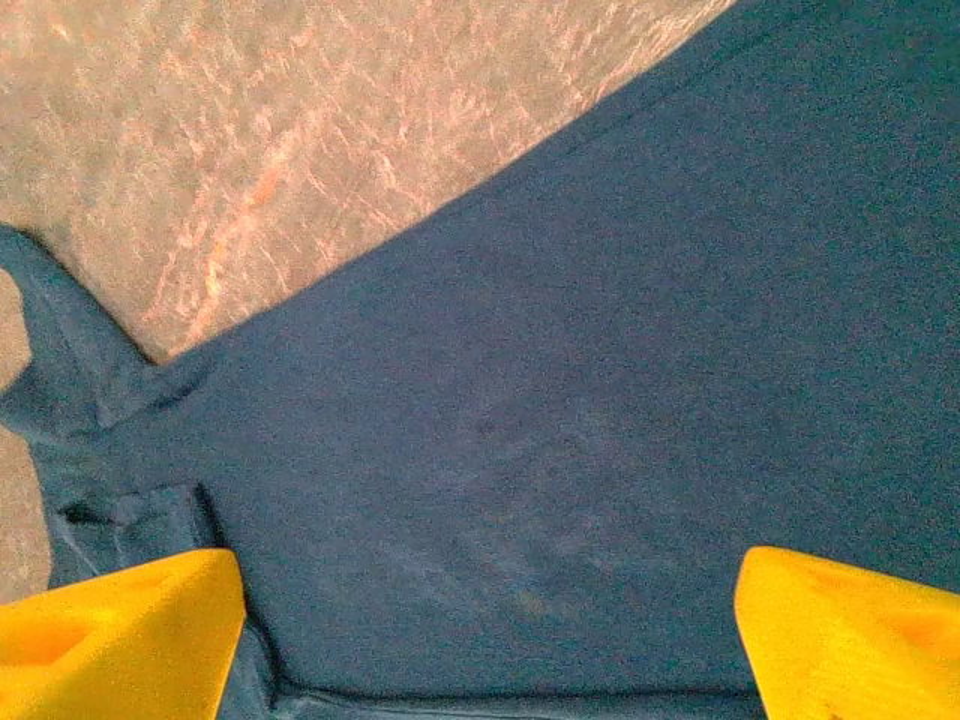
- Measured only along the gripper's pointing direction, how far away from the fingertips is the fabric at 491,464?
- Roughly 11.3 cm.
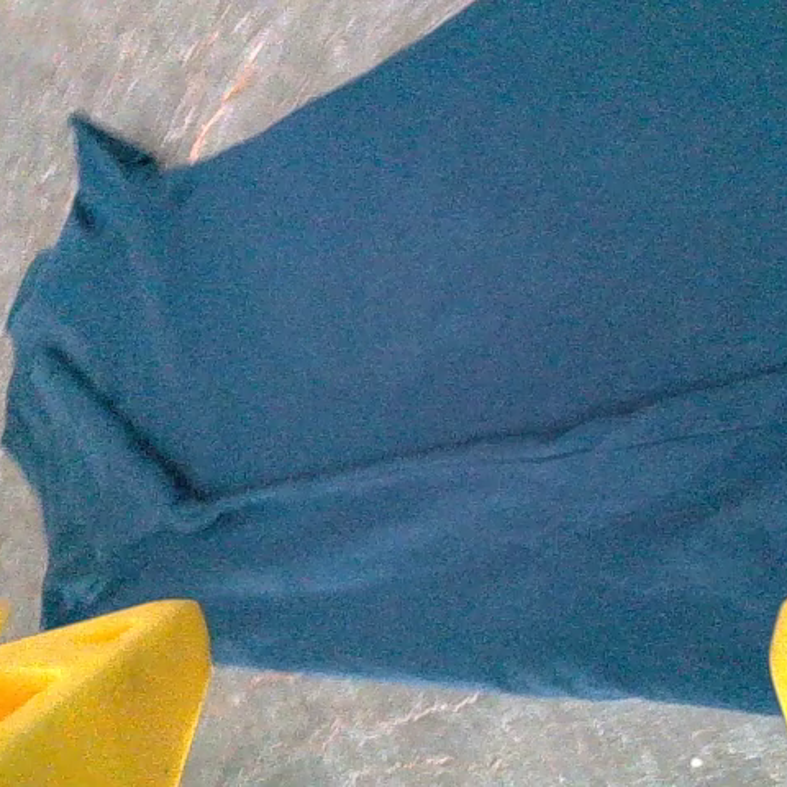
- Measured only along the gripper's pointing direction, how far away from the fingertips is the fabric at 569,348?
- Roughly 18.2 cm.
